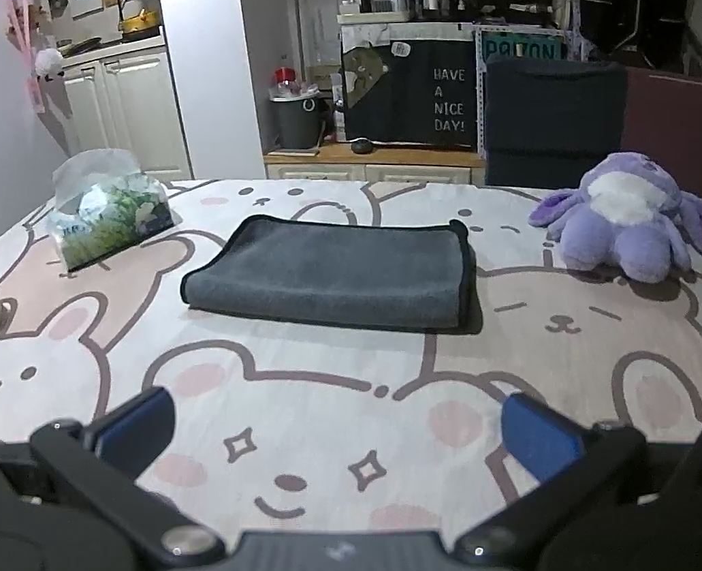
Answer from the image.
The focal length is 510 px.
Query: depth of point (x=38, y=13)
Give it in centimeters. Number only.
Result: 101
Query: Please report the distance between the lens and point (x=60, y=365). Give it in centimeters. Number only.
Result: 47
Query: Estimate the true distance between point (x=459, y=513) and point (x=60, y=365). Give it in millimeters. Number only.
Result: 416
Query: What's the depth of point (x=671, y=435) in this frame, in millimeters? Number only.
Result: 337
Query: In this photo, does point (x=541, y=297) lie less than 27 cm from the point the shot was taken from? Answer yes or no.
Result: no
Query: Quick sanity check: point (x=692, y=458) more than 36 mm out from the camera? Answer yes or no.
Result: yes
